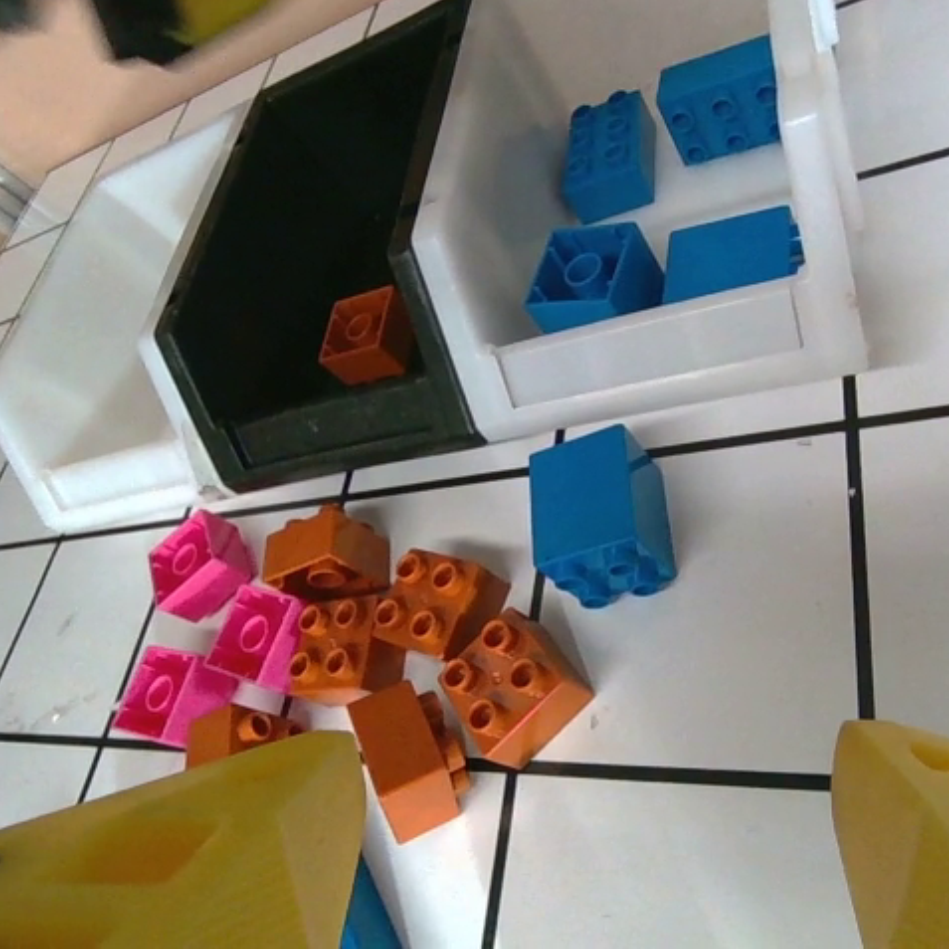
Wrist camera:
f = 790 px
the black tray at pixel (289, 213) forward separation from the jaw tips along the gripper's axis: 12 in
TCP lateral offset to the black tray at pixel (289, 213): Left 5 in
